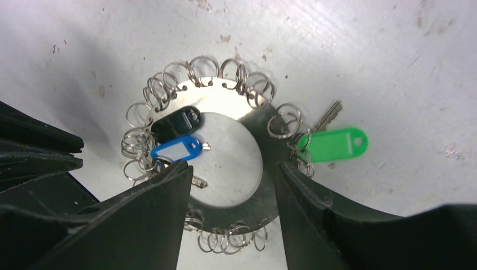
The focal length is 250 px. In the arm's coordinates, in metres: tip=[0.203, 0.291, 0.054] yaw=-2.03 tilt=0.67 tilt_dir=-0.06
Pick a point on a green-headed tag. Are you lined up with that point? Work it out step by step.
Green-headed tag: pixel (338, 144)
Going straight down, the gripper lands at: (250, 141)
Gap right in the picture ~ 0.065 m
Gap up in the picture ~ 0.004 m
Picture right, in the arm's axes = (cos(yaw), sin(yaw)) = (cos(-2.03), sin(-2.03)) = (-0.443, -0.896)
Picture up, in the arm's axes = (-sin(yaw), cos(yaw)) = (0.896, -0.443)
Move = gap right * picture right + gap up * picture up = 0.065 * (-0.443, -0.896) + 0.004 * (0.896, -0.443) = (-0.025, -0.060) m
Goal = tip + move = (0.203, 0.291) + (-0.025, -0.060) = (0.178, 0.231) m
Distance to move = sqrt((-0.025)**2 + (-0.060)**2) = 0.065 m
Lined up (within 0.02 m)? 0.065 >= 0.02, so no
